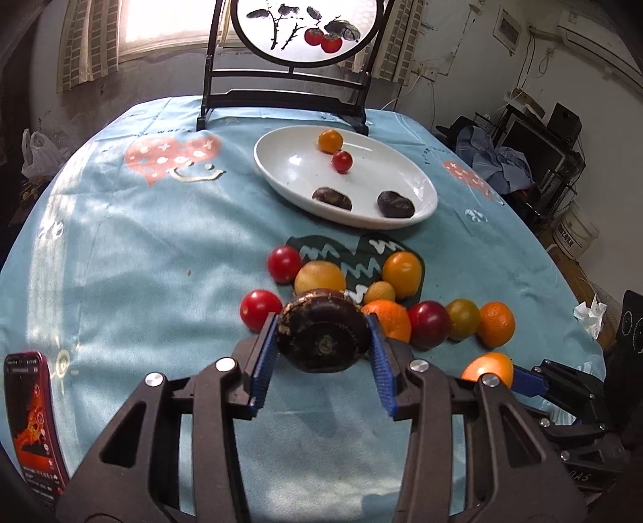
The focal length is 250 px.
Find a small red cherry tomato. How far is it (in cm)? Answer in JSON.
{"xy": [257, 304], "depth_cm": 15.9}
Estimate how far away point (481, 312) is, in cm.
19.9
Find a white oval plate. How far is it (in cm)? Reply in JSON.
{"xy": [289, 158], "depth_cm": 33.7}
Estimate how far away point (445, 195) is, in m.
0.366
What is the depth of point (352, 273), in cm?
23.0
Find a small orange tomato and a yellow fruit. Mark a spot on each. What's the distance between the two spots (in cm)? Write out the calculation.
Small orange tomato: pixel (496, 364), depth: about 10.8 cm
Yellow fruit: pixel (316, 274), depth: about 18.3 cm
Offset across the image: about 11.8 cm
Depth offset = 18.3 - 10.8 = 7.5 cm
Total distance = sqrt(offset across the image^2 + depth offset^2) = sqrt(11.8^2 + 7.5^2) = 14.0 cm
